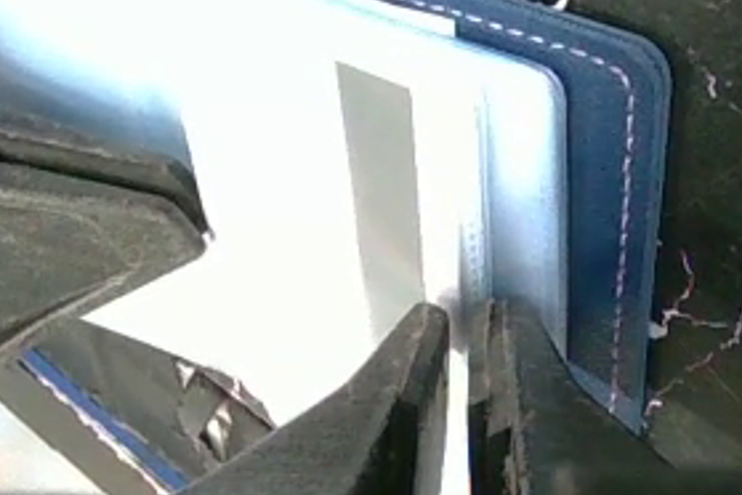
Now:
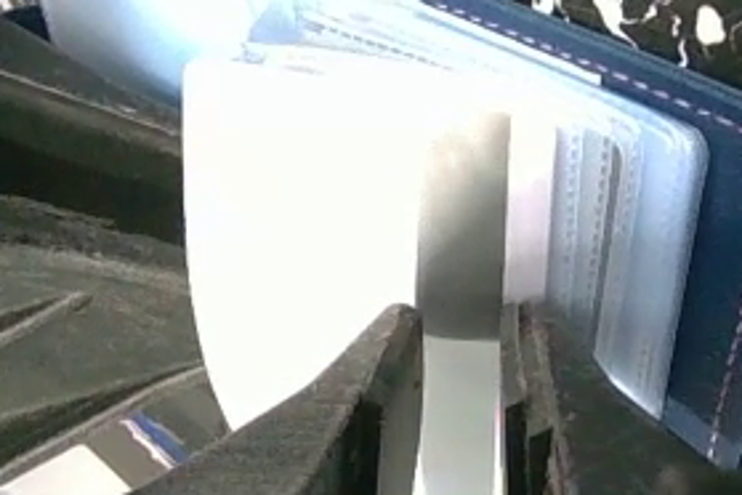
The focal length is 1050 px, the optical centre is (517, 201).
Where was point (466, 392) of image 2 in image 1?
hidden
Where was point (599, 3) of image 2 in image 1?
out of view
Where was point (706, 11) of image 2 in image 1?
out of view
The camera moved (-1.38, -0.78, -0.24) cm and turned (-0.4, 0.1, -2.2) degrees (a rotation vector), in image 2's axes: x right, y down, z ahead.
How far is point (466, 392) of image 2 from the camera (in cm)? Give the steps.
In image 1: hidden, so can't triangulate
Depth ≈ 16.6 cm
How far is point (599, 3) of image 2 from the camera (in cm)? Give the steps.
In image 1: out of view, so can't triangulate
Depth ≈ 13.0 cm
